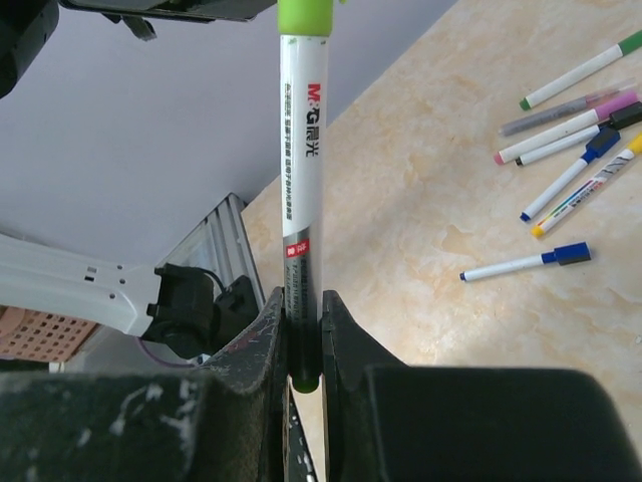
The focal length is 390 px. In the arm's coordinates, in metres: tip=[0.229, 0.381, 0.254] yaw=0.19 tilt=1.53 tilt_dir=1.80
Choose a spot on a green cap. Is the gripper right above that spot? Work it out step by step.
Green cap: at (302, 17)
Spot straight below the gripper: (496, 418)
Offset right in the image ≈ 0.057 m (as if seen from straight overhead; perspective puts the point's pixel left of the landing spot)
Offset up in the image ≈ 0.010 m
Image right, in the arm's axes = (cos(yaw), sin(yaw)) = (cos(0.19), sin(0.19)) = (0.982, 0.189)
Image up, in the arm's axes = (-sin(yaw), cos(yaw)) = (-0.189, 0.982)
Move = offset right * image right + offset up * image up = 0.057 * (0.982, 0.189) + 0.010 * (-0.189, 0.982) = (0.054, 0.021) m
New position = tip + move = (0.229, 0.381) + (0.054, 0.021) = (0.283, 0.402) m
Distance to move = sqrt(0.054^2 + 0.021^2) = 0.058 m
Lined up (within 0.02 m)? 0.058 >= 0.02, so no
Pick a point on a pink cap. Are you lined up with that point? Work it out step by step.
Pink cap: at (623, 100)
Spot straight below the gripper: (496, 418)
Offset right in the image ≈ 0.177 m
Offset up in the image ≈ 0.232 m
Image right, in the arm's axes = (cos(yaw), sin(yaw)) = (cos(0.19), sin(0.19)) = (0.982, 0.189)
Image up, in the arm's axes = (-sin(yaw), cos(yaw)) = (-0.189, 0.982)
Move = offset right * image right + offset up * image up = 0.177 * (0.982, 0.189) + 0.232 * (-0.189, 0.982) = (0.130, 0.261) m
New position = tip + move = (0.229, 0.381) + (0.130, 0.261) = (0.359, 0.642) m
Distance to move = sqrt(0.130^2 + 0.261^2) = 0.292 m
Lined up (within 0.02 m)? 0.292 >= 0.02, so no
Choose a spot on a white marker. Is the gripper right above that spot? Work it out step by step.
White marker: at (574, 253)
Spot straight below the gripper: (496, 418)
Offset right in the image ≈ 0.094 m
Offset up in the image ≈ 0.107 m
Image right, in the arm's axes = (cos(yaw), sin(yaw)) = (cos(0.19), sin(0.19)) = (0.982, 0.189)
Image up, in the arm's axes = (-sin(yaw), cos(yaw)) = (-0.189, 0.982)
Move = offset right * image right + offset up * image up = 0.094 * (0.982, 0.189) + 0.107 * (-0.189, 0.982) = (0.072, 0.123) m
New position = tip + move = (0.229, 0.381) + (0.072, 0.123) = (0.301, 0.504) m
Distance to move = sqrt(0.072^2 + 0.123^2) = 0.143 m
Lined up (within 0.02 m)? 0.143 >= 0.02, so no
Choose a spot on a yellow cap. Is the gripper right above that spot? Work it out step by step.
Yellow cap: at (636, 145)
Spot straight below the gripper: (496, 418)
Offset right in the image ≈ 0.167 m
Offset up in the image ≈ 0.183 m
Image right, in the arm's axes = (cos(yaw), sin(yaw)) = (cos(0.19), sin(0.19)) = (0.982, 0.189)
Image up, in the arm's axes = (-sin(yaw), cos(yaw)) = (-0.189, 0.982)
Move = offset right * image right + offset up * image up = 0.167 * (0.982, 0.189) + 0.183 * (-0.189, 0.982) = (0.129, 0.211) m
New position = tip + move = (0.229, 0.381) + (0.129, 0.211) = (0.358, 0.592) m
Distance to move = sqrt(0.129^2 + 0.211^2) = 0.247 m
Lined up (within 0.02 m)? 0.247 >= 0.02, so no
